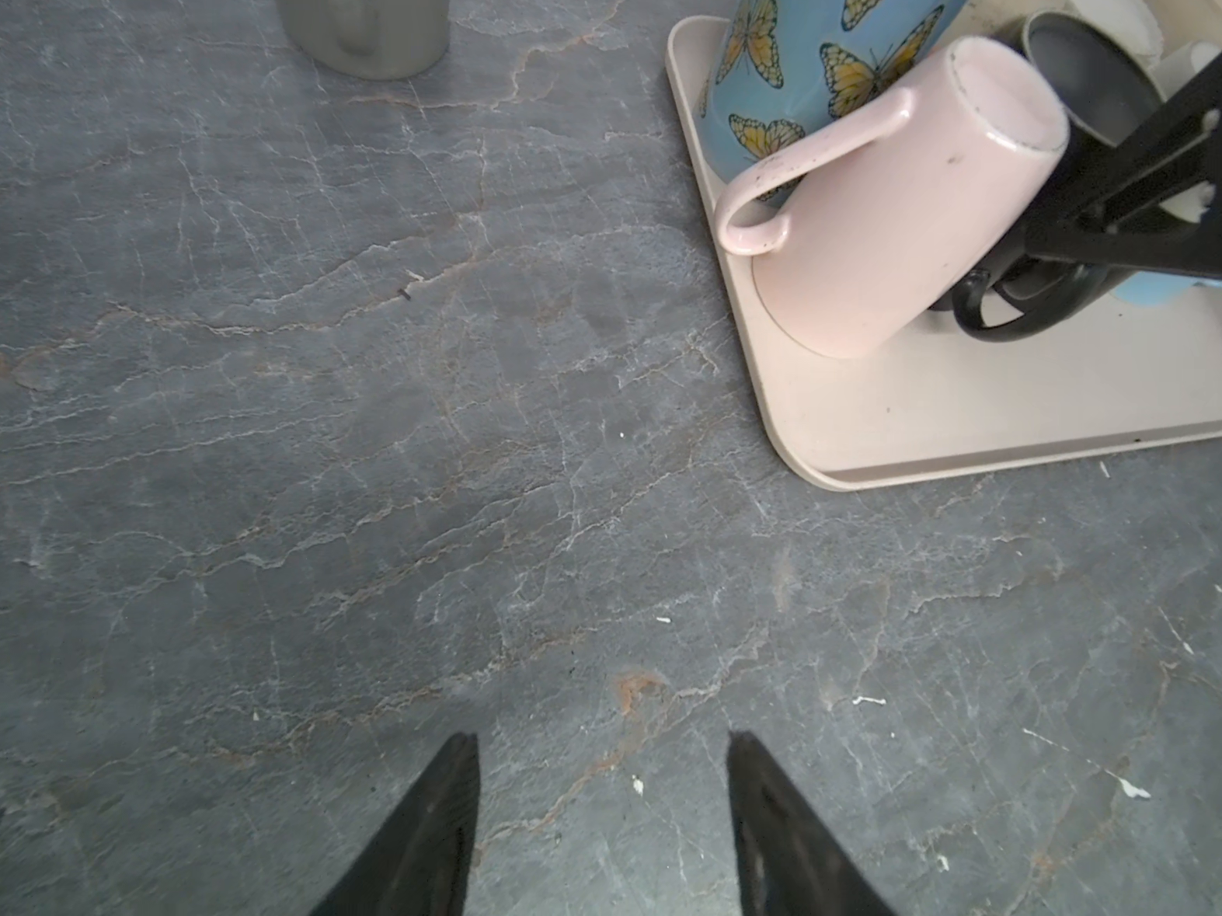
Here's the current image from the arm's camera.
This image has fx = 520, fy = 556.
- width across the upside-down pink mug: 75 mm.
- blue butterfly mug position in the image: <793, 64>
